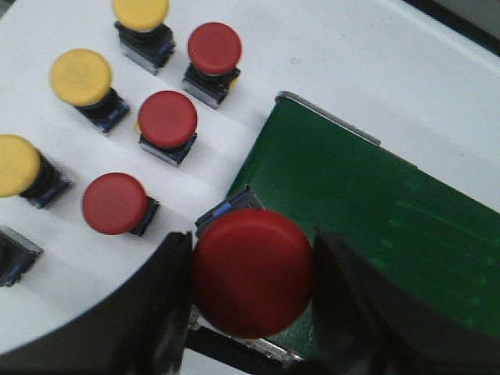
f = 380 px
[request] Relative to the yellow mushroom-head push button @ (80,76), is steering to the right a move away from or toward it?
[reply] Away from.
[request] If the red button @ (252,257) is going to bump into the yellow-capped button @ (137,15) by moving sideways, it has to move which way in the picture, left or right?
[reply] Left.
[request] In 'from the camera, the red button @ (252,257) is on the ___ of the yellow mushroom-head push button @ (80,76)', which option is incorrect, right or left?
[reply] Left.
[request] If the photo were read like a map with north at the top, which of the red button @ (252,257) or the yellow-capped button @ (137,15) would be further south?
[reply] The red button.
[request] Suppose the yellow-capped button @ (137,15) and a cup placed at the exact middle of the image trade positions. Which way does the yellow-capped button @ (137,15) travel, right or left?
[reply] Right.
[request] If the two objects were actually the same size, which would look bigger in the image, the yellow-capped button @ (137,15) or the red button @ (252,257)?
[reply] The red button.
